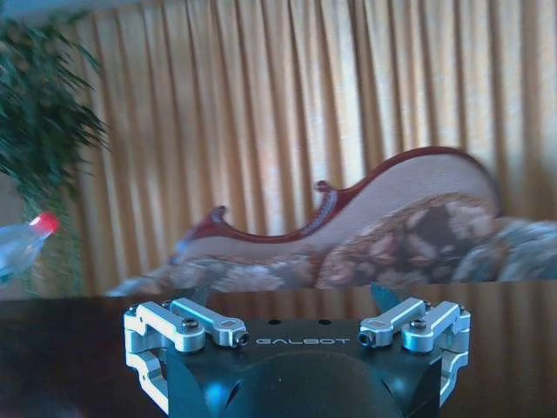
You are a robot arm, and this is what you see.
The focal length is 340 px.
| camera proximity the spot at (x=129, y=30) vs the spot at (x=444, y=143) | the spot at (x=444, y=143) |
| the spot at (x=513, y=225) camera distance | 1.34 m |
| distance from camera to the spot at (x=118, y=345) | 0.44 m |
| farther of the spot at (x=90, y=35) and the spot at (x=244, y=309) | the spot at (x=90, y=35) |
